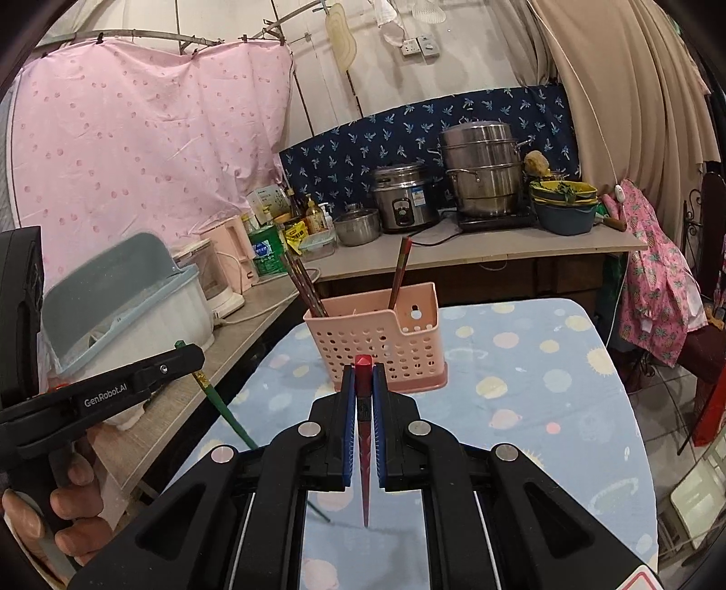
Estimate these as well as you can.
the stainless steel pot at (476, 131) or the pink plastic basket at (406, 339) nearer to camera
the pink plastic basket
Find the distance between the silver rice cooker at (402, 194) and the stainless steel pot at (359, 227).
20.6 cm
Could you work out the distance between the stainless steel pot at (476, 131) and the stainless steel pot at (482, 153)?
7.4 cm
